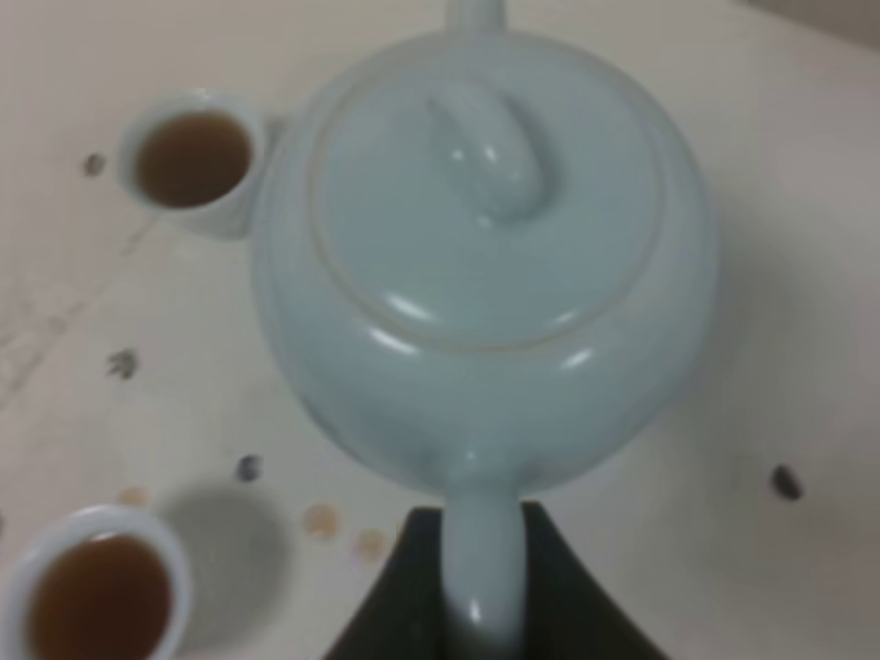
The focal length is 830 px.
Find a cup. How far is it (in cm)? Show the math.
Position in the image: (224, 216)
Opposite edges: (121, 140), (259, 176)
Apparent size = √((259 − 121)² + (176 − 140)²) = 143 px
True size ≈ 5.4 cm
Distance from the camera = focal length × true size / apparent size = 830 × 5.4 / 143 = 31.3 cm
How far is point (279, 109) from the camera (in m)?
0.367
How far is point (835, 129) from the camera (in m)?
0.345
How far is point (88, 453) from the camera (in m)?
0.307
